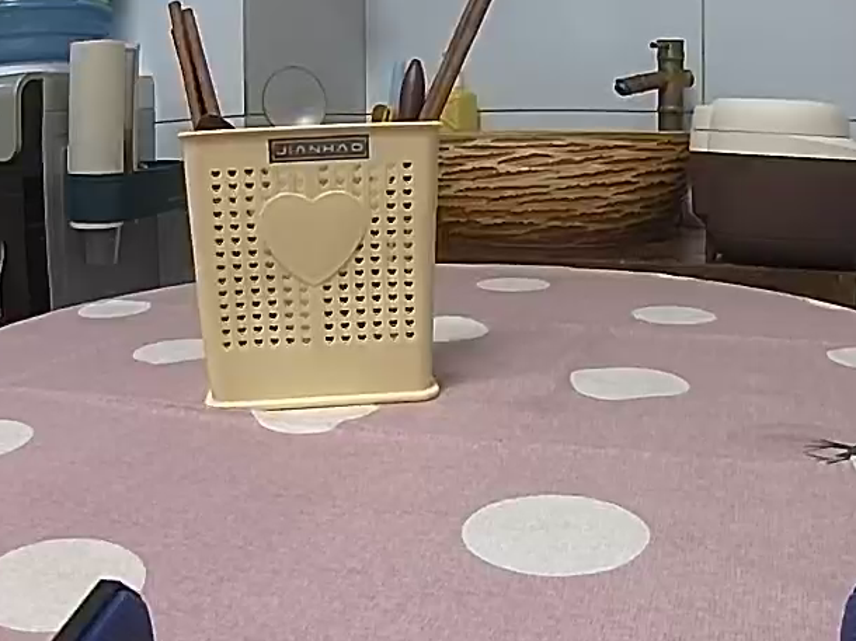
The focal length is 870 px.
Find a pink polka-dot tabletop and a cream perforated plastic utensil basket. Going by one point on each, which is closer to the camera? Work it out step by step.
Pink polka-dot tabletop: at (552, 529), depth ≈ 32.9 cm
Cream perforated plastic utensil basket: at (309, 265), depth ≈ 45.5 cm
Comparison: 32.9 < 45.5
Answer: pink polka-dot tabletop
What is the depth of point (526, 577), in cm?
29.2
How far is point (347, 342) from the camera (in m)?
0.472
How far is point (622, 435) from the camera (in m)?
0.429
